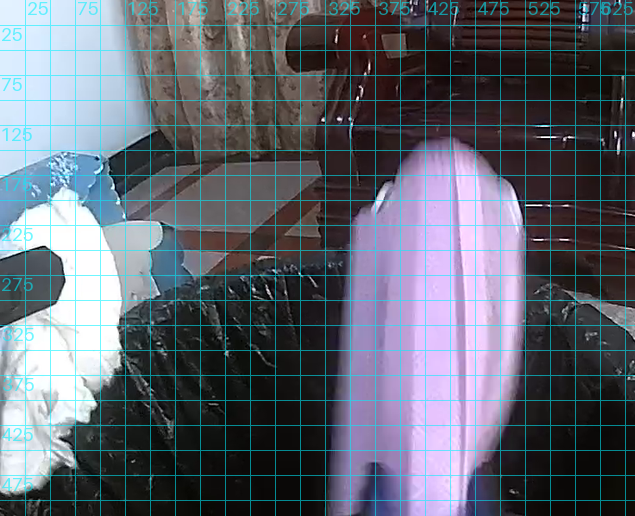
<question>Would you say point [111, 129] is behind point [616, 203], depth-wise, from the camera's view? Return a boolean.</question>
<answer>true</answer>
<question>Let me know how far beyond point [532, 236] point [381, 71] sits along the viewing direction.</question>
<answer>20.6 cm</answer>
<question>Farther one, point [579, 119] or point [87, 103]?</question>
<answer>point [87, 103]</answer>
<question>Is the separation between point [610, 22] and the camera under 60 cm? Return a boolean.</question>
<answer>false</answer>
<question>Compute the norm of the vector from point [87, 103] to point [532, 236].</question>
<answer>210.9 cm</answer>
